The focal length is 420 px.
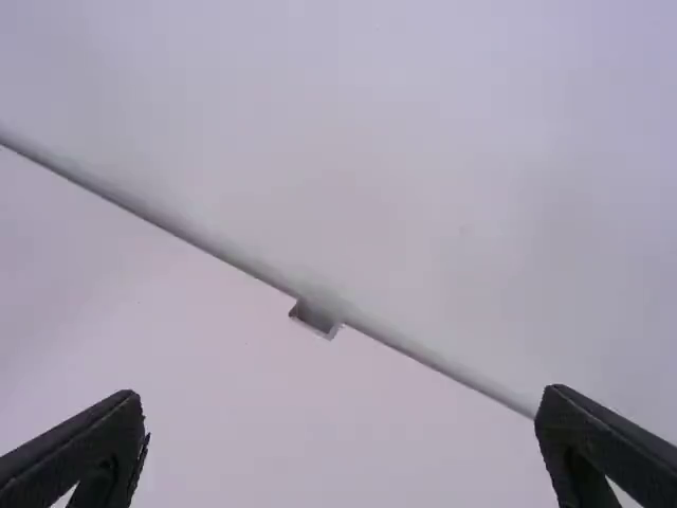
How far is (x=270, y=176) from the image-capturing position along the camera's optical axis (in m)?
0.470

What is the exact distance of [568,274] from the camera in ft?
1.226

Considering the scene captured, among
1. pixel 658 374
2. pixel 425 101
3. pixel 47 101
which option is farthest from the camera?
pixel 47 101

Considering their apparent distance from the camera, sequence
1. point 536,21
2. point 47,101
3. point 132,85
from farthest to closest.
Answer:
point 47,101
point 132,85
point 536,21

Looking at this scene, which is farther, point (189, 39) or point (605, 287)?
point (189, 39)

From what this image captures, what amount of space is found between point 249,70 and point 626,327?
430mm

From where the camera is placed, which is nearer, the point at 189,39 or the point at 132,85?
the point at 189,39

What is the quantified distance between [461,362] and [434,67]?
1.124 feet

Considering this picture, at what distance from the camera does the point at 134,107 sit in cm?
50.4

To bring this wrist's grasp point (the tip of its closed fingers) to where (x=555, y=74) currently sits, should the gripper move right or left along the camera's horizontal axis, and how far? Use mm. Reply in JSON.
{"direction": "right", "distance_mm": 152}

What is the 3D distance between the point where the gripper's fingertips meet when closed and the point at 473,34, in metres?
0.299

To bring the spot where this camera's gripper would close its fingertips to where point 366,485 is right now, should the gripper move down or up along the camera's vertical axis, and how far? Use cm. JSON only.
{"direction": "down", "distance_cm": 19.2}

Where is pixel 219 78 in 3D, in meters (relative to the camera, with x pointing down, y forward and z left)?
(-0.184, 0.422, 0.123)

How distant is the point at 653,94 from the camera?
0.272 meters

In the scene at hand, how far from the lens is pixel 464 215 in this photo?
387 mm

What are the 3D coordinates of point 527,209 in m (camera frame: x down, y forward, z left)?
(-0.043, 0.356, -0.161)

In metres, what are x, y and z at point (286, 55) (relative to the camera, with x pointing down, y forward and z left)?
(-0.184, 0.374, 0.049)

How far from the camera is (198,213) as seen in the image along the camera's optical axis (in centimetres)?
57.2

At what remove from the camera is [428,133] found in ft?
1.169

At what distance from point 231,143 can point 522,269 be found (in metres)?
0.335

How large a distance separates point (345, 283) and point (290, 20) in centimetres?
29.2

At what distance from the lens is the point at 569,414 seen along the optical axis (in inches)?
3.22

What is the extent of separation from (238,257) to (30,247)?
0.269m

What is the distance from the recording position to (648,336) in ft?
1.223

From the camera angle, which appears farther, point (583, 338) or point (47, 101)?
point (47, 101)

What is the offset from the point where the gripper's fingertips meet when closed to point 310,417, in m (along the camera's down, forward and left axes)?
(0.137, 0.355, 0.033)

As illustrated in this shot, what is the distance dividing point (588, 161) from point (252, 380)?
0.389 meters
